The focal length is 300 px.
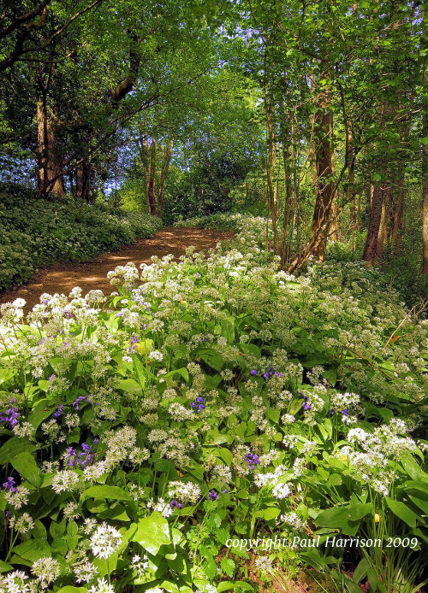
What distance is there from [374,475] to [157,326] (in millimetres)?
2028

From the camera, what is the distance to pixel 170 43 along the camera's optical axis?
1045cm

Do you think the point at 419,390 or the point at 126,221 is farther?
the point at 126,221

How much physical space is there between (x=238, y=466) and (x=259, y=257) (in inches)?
193

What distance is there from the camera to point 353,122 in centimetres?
540

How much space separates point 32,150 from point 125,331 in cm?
1384

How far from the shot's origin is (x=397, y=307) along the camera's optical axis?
5.30 meters

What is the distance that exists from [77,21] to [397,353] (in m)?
13.8

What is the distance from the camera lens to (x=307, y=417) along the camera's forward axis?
2379mm

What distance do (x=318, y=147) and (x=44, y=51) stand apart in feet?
34.0

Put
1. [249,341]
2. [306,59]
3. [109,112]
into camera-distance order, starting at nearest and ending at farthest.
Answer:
[249,341]
[306,59]
[109,112]

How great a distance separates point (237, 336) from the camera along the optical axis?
3518 millimetres

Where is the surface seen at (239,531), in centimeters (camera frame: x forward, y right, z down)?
(187, 16, 146)

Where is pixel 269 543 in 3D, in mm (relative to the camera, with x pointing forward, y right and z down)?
(1857, 342, 1535)

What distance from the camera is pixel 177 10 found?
367 inches

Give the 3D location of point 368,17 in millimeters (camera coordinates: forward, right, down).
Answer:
(4691, 2418, -4373)

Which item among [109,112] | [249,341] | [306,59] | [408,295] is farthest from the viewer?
[109,112]

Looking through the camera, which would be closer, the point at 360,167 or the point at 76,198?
the point at 360,167

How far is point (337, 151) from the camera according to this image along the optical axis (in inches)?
313

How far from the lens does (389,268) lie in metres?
10.2

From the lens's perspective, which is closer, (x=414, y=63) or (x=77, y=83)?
(x=414, y=63)

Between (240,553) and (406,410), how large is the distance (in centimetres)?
186

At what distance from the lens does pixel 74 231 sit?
999cm
